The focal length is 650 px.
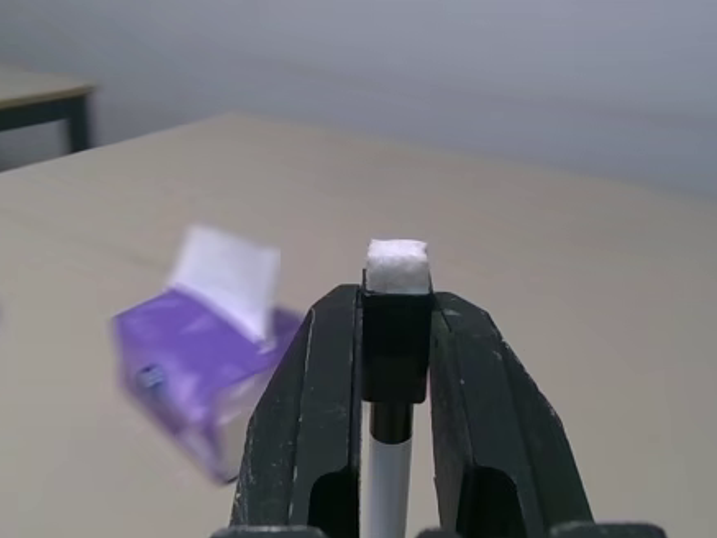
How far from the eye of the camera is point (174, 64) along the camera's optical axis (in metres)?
1.786

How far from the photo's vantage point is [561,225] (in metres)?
0.809

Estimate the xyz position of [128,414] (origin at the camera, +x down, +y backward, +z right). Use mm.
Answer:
(93, -415, -148)

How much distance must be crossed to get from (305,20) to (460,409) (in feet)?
5.147

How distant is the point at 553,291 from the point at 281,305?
0.264m

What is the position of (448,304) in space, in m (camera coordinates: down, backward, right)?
(0.006, -0.115, 0.016)

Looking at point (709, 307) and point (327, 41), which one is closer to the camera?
point (709, 307)

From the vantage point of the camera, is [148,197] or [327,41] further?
[327,41]

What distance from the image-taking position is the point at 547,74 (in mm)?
1313

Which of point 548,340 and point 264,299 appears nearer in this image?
point 264,299

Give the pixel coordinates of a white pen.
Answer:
(397, 266)

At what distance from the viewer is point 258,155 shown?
3.290 ft

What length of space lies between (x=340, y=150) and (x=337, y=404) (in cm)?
100.1

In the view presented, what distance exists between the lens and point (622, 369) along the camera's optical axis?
51.6 centimetres

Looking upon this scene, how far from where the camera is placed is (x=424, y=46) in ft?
4.637

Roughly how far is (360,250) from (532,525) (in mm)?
616

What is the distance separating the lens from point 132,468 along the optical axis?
0.372 meters

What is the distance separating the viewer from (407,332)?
0.394ft
